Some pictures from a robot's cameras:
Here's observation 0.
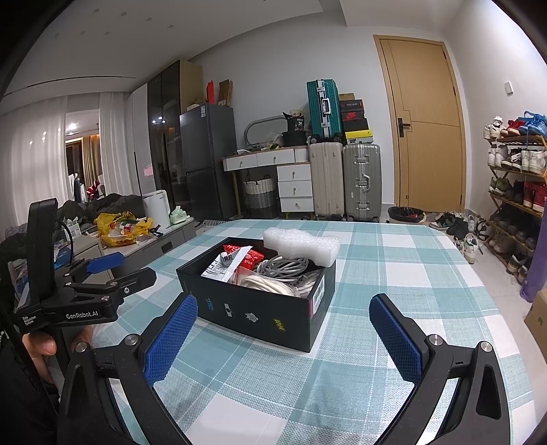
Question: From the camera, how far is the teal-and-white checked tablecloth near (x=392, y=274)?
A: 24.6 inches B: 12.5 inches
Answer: B: 12.5 inches

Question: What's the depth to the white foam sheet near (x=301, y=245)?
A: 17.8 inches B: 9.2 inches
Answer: B: 9.2 inches

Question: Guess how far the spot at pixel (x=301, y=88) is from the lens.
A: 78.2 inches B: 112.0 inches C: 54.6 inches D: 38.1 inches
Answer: A: 78.2 inches

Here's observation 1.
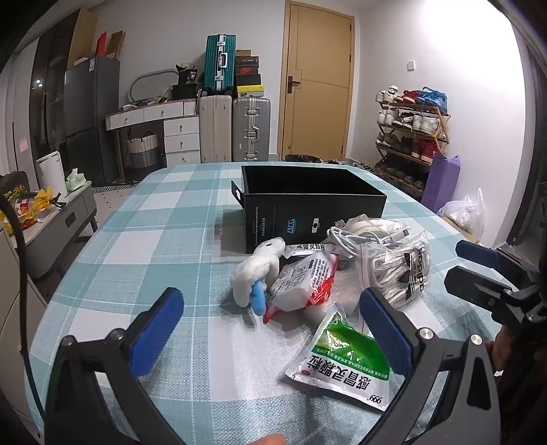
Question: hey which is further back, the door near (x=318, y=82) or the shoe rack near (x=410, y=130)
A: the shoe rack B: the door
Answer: B: the door

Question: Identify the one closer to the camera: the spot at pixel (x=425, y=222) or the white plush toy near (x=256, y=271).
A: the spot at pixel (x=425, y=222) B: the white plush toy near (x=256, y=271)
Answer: B: the white plush toy near (x=256, y=271)

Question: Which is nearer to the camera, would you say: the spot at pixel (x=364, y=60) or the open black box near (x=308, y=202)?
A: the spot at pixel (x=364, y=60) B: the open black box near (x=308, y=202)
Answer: B: the open black box near (x=308, y=202)

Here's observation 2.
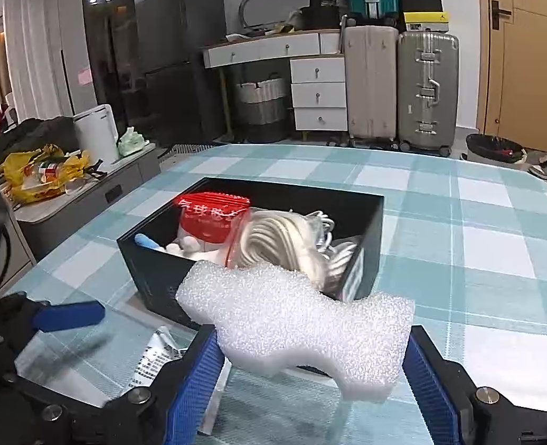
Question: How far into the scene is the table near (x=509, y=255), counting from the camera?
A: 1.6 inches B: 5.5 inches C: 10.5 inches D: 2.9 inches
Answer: C: 10.5 inches

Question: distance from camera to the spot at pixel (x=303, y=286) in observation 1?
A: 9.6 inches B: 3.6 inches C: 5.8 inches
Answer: C: 5.8 inches

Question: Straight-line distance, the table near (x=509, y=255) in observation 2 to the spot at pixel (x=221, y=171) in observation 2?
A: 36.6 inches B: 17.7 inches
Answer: B: 17.7 inches

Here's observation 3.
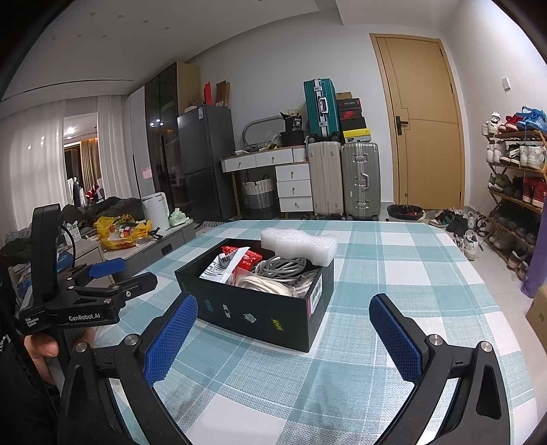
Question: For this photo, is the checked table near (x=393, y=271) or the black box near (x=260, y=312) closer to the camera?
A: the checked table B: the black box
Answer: B: the black box

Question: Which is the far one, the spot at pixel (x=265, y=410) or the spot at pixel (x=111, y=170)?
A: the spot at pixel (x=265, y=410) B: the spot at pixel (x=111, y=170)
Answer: B: the spot at pixel (x=111, y=170)

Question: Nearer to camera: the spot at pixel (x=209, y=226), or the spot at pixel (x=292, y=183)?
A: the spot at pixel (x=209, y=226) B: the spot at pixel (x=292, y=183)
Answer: B: the spot at pixel (x=292, y=183)

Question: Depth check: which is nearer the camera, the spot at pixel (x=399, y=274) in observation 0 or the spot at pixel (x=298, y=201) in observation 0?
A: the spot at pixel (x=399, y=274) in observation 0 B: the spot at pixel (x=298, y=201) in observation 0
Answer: A: the spot at pixel (x=399, y=274) in observation 0

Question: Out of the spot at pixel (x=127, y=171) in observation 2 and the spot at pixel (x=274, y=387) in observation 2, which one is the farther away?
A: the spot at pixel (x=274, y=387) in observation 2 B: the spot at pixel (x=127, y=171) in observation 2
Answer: B: the spot at pixel (x=127, y=171) in observation 2

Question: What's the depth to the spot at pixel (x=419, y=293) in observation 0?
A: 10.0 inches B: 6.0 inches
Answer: A: 10.0 inches

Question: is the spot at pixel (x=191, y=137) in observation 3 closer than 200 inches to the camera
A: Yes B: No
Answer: A: Yes

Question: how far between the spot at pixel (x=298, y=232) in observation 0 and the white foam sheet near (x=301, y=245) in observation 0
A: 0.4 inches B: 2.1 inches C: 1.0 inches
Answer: C: 1.0 inches

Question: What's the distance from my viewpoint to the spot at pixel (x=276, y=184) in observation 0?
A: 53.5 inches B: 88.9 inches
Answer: B: 88.9 inches

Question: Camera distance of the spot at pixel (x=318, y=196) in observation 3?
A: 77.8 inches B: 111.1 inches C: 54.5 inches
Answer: A: 77.8 inches

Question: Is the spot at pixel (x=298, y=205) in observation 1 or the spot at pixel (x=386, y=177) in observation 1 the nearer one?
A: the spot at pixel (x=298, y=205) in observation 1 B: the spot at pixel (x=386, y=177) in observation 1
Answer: A: the spot at pixel (x=298, y=205) in observation 1

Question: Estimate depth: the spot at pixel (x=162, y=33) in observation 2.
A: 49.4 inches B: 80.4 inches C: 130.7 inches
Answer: B: 80.4 inches

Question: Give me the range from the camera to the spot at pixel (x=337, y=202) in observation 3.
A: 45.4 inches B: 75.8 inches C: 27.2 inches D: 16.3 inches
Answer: B: 75.8 inches

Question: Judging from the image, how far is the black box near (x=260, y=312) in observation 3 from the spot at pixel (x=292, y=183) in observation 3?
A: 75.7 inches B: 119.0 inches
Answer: A: 75.7 inches

